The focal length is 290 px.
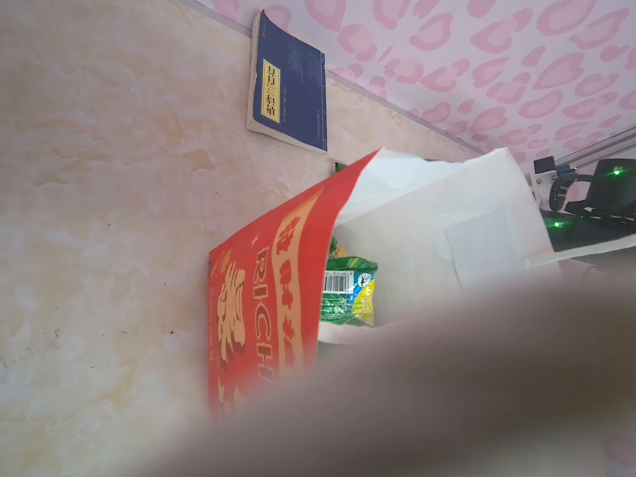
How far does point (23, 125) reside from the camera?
27.5cm

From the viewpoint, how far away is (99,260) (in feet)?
0.914

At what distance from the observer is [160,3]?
0.386 metres

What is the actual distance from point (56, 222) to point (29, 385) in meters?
0.138

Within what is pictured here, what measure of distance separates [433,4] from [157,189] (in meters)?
0.470

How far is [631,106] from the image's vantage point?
0.623 metres

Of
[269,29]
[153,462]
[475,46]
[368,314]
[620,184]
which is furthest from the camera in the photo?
[475,46]

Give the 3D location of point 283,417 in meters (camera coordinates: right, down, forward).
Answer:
(-0.021, 0.098, 0.166)

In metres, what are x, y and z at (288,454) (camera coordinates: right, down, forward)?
(-0.007, 0.047, 0.066)

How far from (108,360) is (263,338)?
0.697 feet

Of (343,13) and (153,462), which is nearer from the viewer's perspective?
(153,462)

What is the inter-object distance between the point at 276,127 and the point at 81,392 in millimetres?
354

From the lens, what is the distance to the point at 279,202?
0.398 m

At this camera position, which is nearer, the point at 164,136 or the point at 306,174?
the point at 164,136

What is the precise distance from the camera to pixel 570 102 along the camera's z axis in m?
0.615

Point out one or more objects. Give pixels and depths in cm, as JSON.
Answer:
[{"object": "barcode", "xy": [348, 288], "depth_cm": 21.9}, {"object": "dark-blue booklet", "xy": [288, 84], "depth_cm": 44.4}]

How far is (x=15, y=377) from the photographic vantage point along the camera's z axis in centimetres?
22.8

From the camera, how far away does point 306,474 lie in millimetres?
121
